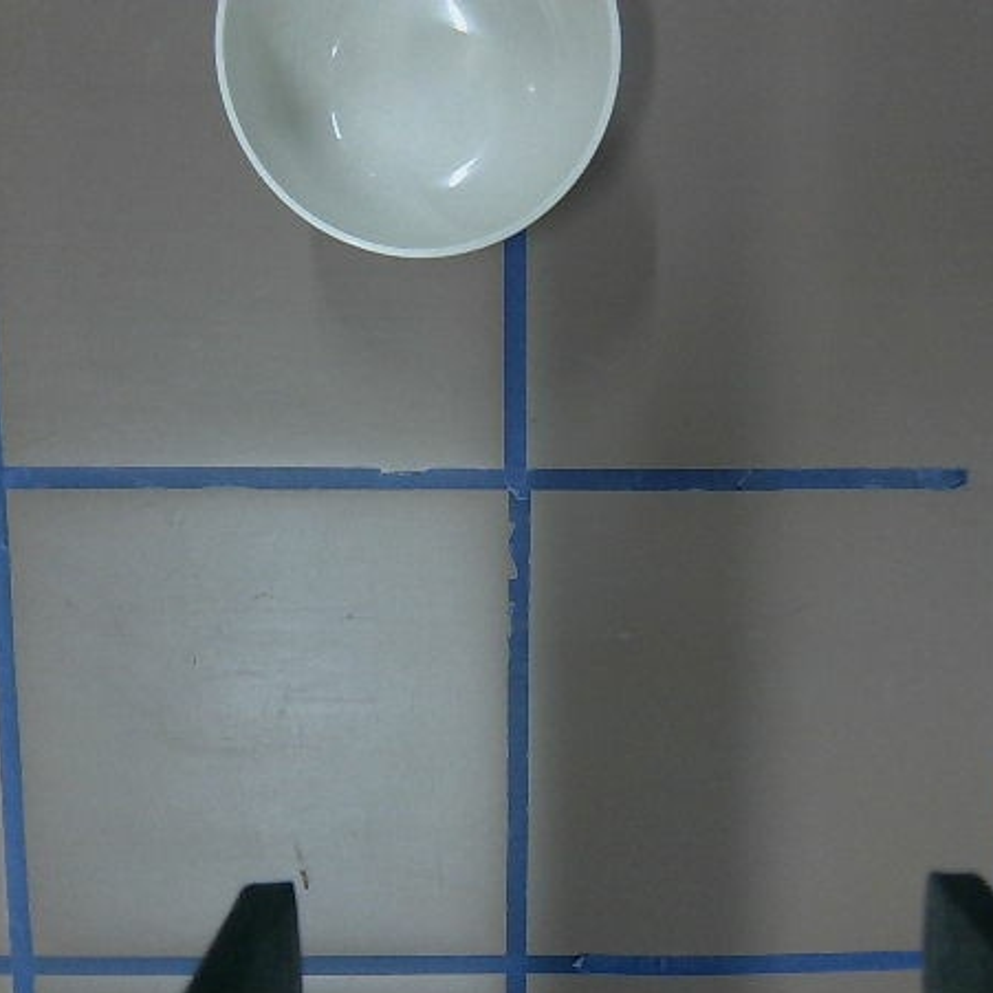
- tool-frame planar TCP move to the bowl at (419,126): 6 cm to the left, 20 cm up
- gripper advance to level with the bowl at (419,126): 31 cm
